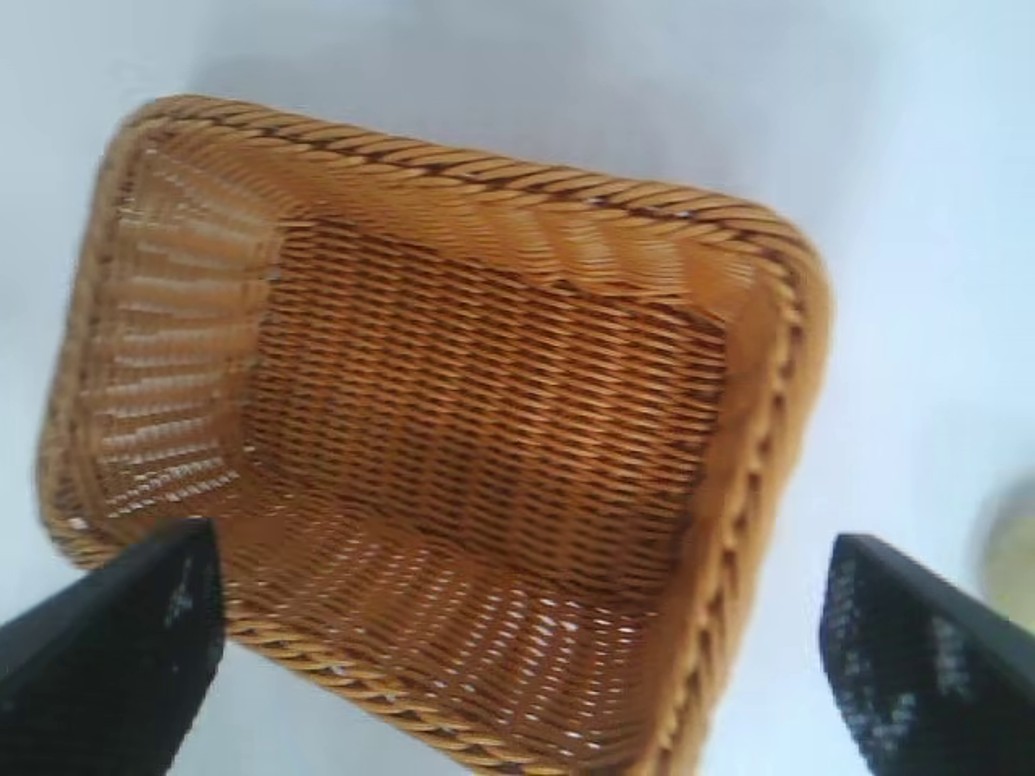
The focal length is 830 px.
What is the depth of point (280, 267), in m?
0.386
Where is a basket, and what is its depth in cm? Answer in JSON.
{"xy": [476, 400], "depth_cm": 35.0}
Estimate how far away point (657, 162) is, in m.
0.329
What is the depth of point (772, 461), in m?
0.226
